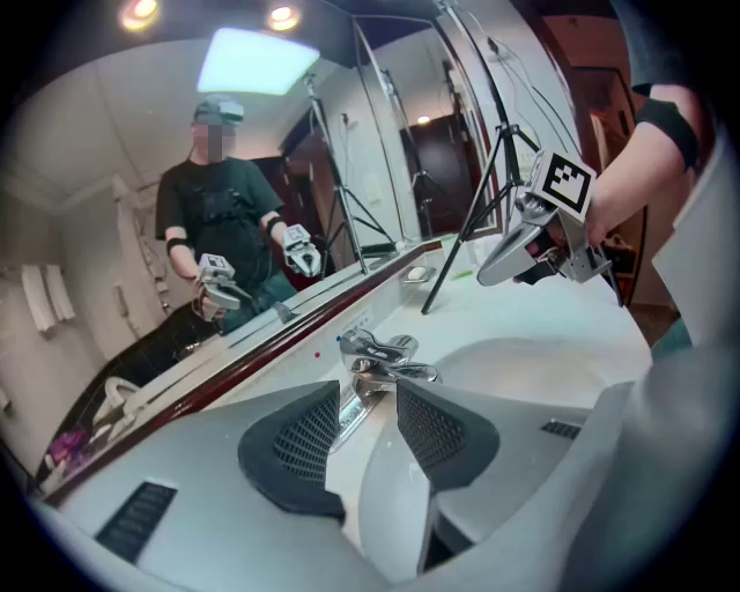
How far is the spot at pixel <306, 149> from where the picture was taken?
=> ~127.1 cm
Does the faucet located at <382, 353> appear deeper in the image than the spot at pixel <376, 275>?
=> no
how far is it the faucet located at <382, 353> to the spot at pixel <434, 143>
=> ~94.6 cm
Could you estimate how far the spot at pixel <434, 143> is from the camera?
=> ~64.8 cm
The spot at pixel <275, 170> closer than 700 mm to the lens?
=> no
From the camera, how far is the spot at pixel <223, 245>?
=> ~57.2 cm
